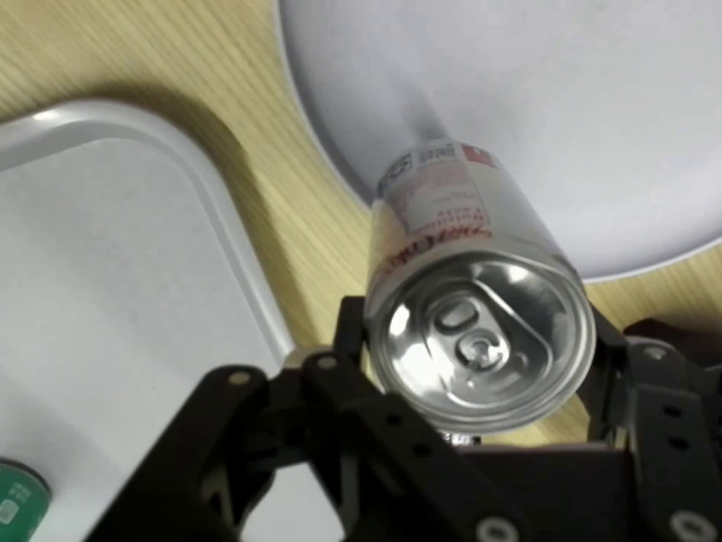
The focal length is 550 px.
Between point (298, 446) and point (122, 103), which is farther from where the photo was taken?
point (122, 103)

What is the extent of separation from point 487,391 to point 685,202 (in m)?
0.19

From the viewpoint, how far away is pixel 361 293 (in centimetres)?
29.8

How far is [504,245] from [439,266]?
17 mm

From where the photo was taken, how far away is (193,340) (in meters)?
0.31

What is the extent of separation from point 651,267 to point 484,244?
7.04 inches

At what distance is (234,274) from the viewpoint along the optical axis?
0.950 feet

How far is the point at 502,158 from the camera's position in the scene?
0.26 meters

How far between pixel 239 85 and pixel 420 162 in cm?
10.9

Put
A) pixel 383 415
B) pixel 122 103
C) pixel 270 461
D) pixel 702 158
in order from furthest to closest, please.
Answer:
pixel 702 158 → pixel 122 103 → pixel 270 461 → pixel 383 415

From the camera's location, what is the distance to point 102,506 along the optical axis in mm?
377

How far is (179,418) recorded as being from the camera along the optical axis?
0.334 ft

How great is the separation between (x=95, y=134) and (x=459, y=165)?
0.17 m

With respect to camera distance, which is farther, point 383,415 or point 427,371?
point 427,371

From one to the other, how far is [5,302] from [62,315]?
0.03 m

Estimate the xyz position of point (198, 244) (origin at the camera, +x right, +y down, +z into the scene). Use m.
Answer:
(-0.083, -0.014, 0.282)

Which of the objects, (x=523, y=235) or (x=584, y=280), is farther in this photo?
(x=584, y=280)

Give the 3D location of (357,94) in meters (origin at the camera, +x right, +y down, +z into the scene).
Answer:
(-0.002, -0.078, 0.243)

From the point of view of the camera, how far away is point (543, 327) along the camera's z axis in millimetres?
137

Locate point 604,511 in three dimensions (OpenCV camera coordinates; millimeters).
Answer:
(36, 35, 81)

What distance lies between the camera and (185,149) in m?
0.24

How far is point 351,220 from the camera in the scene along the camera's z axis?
279 mm

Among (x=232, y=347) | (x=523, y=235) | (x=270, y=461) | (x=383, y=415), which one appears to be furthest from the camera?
(x=232, y=347)
